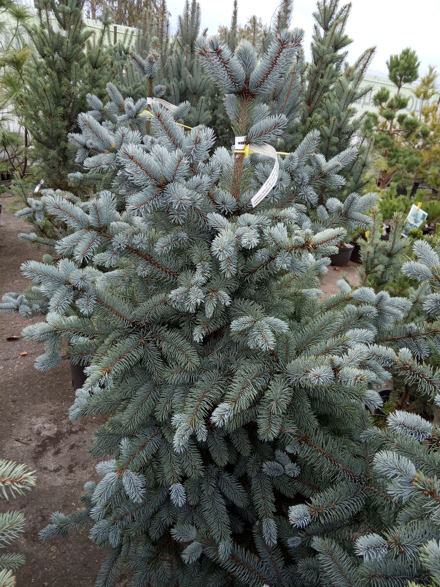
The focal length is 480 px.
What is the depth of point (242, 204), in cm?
115.4
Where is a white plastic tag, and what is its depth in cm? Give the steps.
Location: (271, 177)
Edge pixels: (257, 205), (267, 145)
Apparent size = sqrt((267 - 257)^2 + (205 - 145)^2) = 61 px
Real size: about 14.1 cm
Distance = focal length * real size / apparent size = 480 * 14.1 / 61 = 111.0 cm
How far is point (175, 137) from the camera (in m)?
1.088
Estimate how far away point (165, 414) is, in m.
1.156
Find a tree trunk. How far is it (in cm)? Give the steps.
Location: (240, 155)
Edge pixels: (235, 199), (244, 98)
Apparent size = sqrt((244 - 235)^2 + (199 - 98)^2) = 101 px
Real size: about 23.8 cm
Distance = focal length * real size / apparent size = 480 * 23.8 / 101 = 113.1 cm
